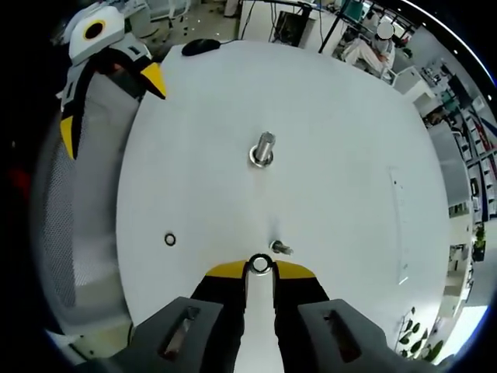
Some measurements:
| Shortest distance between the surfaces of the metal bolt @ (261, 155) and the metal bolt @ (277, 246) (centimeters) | 10.3 |
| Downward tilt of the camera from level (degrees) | 74 |
